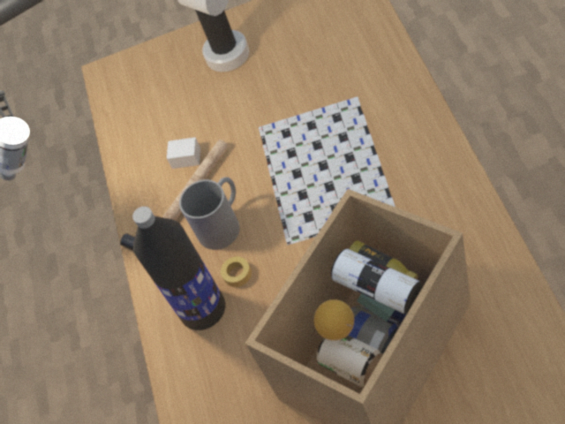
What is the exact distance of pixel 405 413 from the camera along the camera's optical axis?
141.7 centimetres

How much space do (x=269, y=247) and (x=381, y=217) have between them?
0.310m

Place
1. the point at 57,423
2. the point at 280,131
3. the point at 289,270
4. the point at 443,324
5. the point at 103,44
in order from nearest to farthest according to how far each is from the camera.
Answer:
the point at 443,324, the point at 289,270, the point at 280,131, the point at 57,423, the point at 103,44

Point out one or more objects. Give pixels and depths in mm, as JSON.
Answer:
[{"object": "can", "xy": [375, 280], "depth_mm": 1338}]

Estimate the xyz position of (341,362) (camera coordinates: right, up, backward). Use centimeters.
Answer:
(9.0, -23.0, -137.2)

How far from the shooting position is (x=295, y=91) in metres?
1.863

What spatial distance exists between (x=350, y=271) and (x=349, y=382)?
22.6 cm

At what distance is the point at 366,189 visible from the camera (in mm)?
1686

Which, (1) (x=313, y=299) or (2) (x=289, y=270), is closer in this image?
(1) (x=313, y=299)

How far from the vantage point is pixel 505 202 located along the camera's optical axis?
2.467 metres

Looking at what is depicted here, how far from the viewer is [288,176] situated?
1745mm

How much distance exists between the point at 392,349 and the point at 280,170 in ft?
1.945

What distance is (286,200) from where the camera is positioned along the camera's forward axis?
1.713 m

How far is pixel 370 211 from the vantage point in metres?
1.423

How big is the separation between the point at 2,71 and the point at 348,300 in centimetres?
212.9

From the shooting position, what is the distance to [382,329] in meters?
1.418

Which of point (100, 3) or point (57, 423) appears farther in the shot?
point (100, 3)

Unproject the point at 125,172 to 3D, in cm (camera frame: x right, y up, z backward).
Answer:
(-32.2, 8.1, -184.5)
